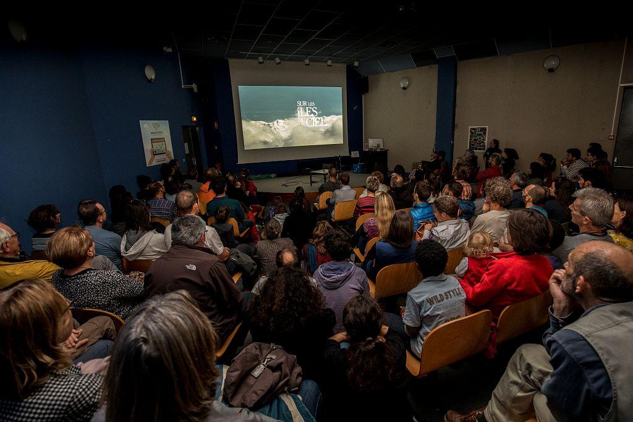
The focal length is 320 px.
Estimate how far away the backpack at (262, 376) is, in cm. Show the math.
Edge pixels: (224, 377), (301, 377)
Actual size: about 30.6 cm
Size in the image = 301 - 224 = 77 px
Distance from the camera = focal length * actual size / size in the image = 320 * 30.6 / 77 = 127.2 cm
